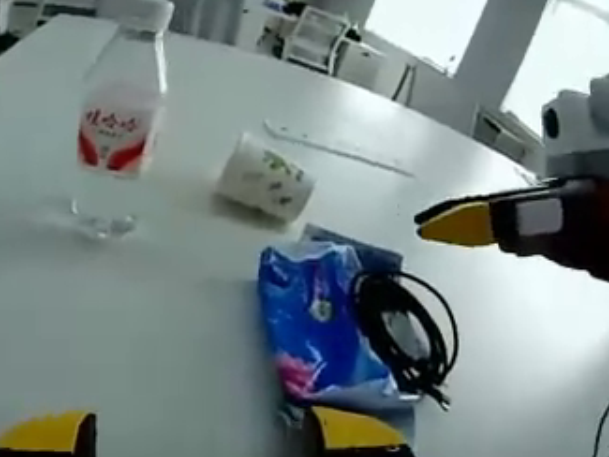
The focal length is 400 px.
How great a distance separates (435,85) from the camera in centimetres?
161.7

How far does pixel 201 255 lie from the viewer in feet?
0.968

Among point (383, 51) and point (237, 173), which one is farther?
point (383, 51)

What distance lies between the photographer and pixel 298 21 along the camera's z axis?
3.031 metres

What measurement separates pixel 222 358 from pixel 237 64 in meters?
0.767

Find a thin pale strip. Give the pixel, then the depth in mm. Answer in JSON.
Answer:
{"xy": [340, 147], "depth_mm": 637}

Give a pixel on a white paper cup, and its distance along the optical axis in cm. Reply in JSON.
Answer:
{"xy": [265, 176], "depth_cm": 34.3}

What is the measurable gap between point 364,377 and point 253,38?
338.1cm

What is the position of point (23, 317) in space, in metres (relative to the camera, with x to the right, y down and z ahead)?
(-0.160, 0.052, 0.183)

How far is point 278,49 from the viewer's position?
328.6cm

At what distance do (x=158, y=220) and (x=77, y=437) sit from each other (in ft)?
0.807

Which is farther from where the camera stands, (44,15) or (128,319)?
(44,15)

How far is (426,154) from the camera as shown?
862 mm

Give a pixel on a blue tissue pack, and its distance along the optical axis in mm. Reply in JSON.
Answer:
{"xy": [317, 311], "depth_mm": 279}

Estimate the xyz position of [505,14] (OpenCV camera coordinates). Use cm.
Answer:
(181.0, -174.2, 267.2)

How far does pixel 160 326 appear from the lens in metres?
0.227

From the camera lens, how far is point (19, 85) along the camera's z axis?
0.397m

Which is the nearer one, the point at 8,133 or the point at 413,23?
the point at 8,133

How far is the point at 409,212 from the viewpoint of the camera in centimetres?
54.5

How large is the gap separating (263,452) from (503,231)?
0.191m

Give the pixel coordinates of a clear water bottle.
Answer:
(120, 124)

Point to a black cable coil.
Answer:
(407, 324)
